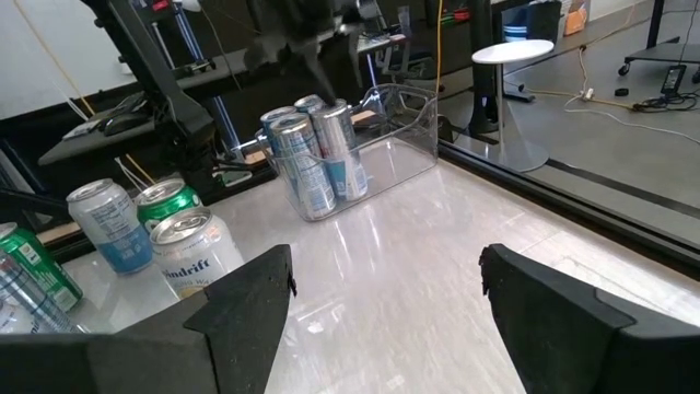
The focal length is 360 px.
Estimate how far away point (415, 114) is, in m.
0.57
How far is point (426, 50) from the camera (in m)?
3.47
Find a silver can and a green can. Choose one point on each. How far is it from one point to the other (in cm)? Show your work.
Silver can: at (331, 119), depth ≈ 45.1 cm
Green can: at (168, 197), depth ≈ 37.3 cm
Gap across the image ≈ 19.3 cm
Depth gap = 45.1 - 37.3 = 7.8 cm
Distance = √(gap across the image² + depth gap²) = √(19.3² + 7.8²) = 20.8 cm
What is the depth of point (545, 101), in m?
3.03
